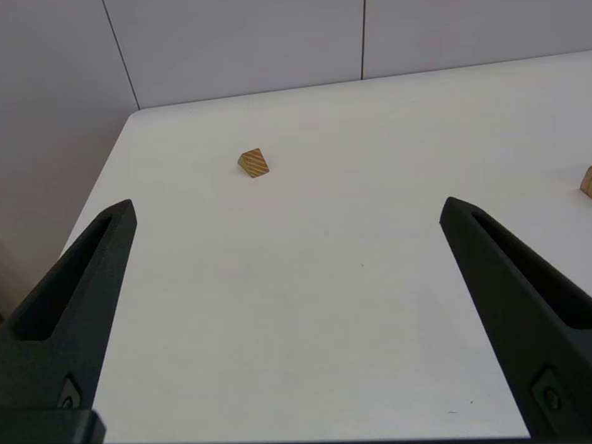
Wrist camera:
<question>Camera-to-spot at pixel (268, 394) range? Round it.</question>
<answer>30 cm.</answer>
<question>What is the depth value of the spot at pixel (367, 216)? Round it.</question>
<answer>45 cm.</answer>
<question>Quick one: depth of the spot at pixel (583, 43)? Round it.</question>
<answer>72 cm.</answer>
<question>How far is the spot at pixel (459, 17) from me, looking through this camera? Round it.</question>
<answer>67 cm.</answer>
<question>What's the z-distance of the spot at pixel (365, 187) from the camera? Round it.</question>
<answer>48 cm.</answer>
<question>Which of the spot at pixel (211, 173) and the spot at pixel (56, 302) is at the front, depth-wise?</question>
<answer>The spot at pixel (56, 302).</answer>
<question>How far are the spot at pixel (459, 17) and the spot at pixel (268, 394) from each other? Round it.</question>
<answer>65 cm.</answer>
<question>Estimate the true distance between the spot at pixel (56, 302) and the spot at pixel (365, 187). Round it.</question>
<answer>43 cm.</answer>
